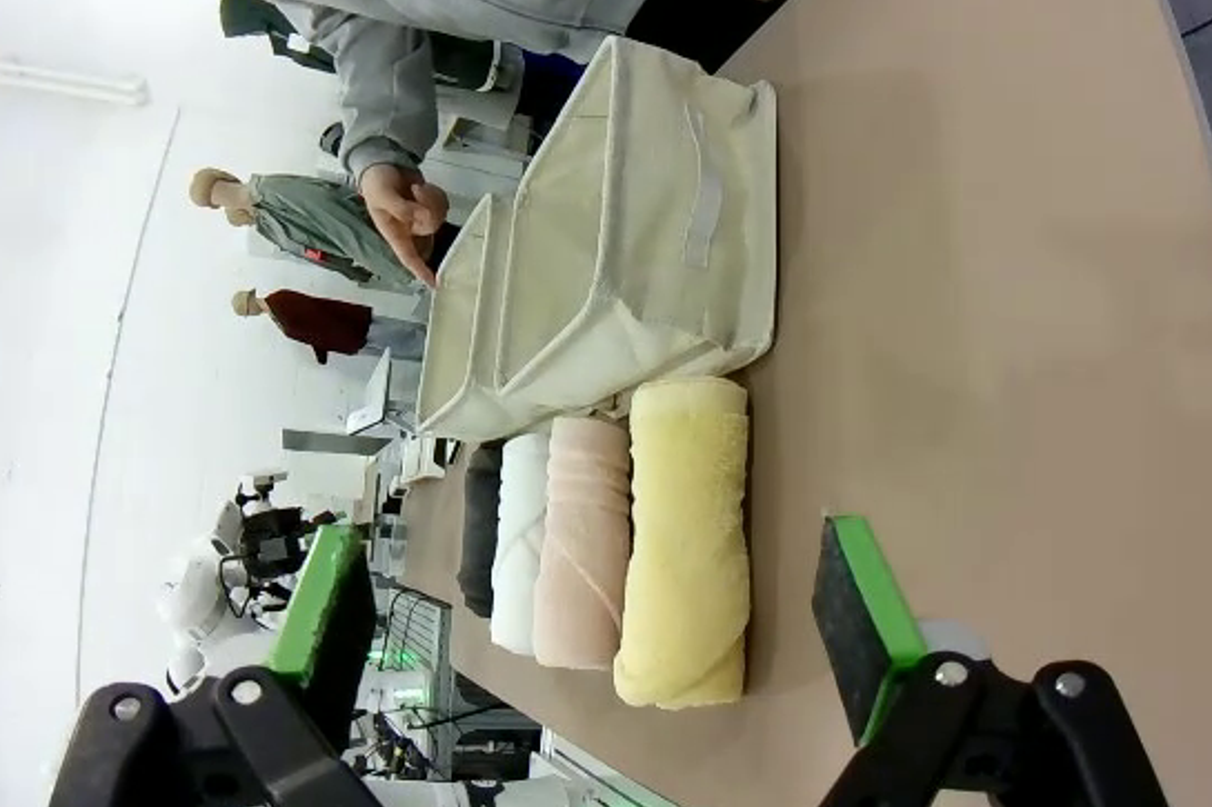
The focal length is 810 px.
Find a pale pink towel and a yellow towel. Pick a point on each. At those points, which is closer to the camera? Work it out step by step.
Pale pink towel: at (590, 510), depth ≈ 65.4 cm
Yellow towel: at (688, 572), depth ≈ 47.9 cm
Depths: 47.9 < 65.4
Closer to the camera: yellow towel
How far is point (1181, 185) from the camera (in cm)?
26.4
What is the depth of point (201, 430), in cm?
442.6
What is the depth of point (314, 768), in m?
0.077
